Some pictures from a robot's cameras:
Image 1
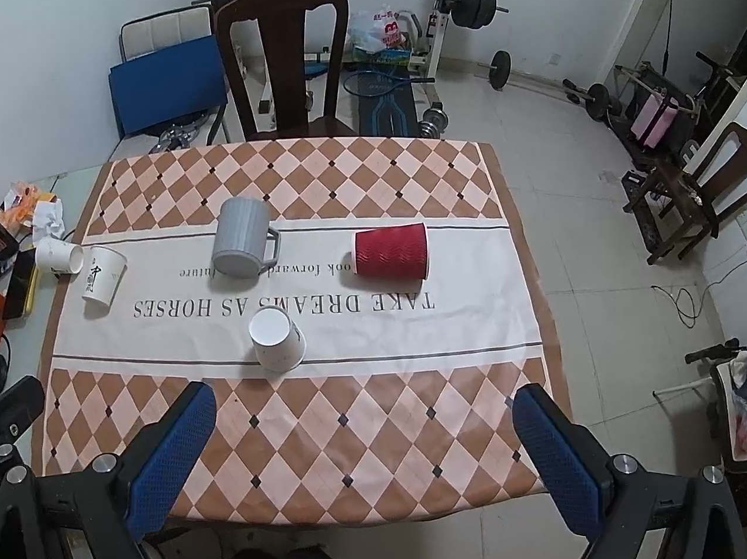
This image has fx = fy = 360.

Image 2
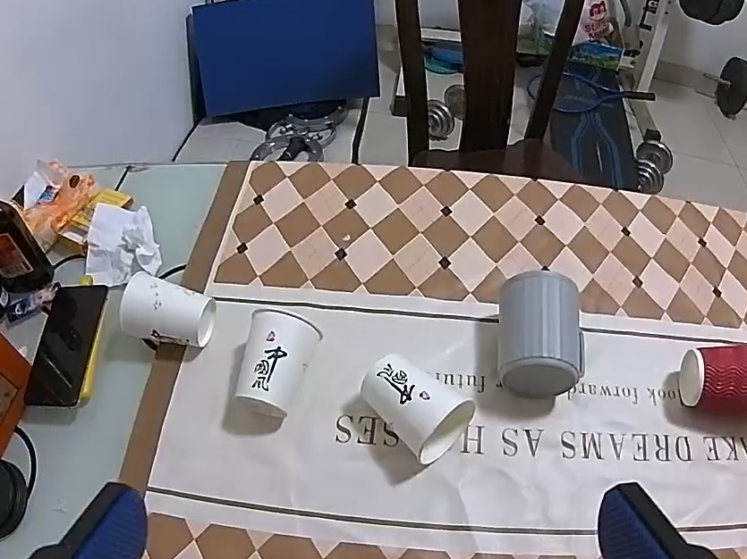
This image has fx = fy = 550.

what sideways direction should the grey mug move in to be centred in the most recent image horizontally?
Left
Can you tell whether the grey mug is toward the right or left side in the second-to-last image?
Left
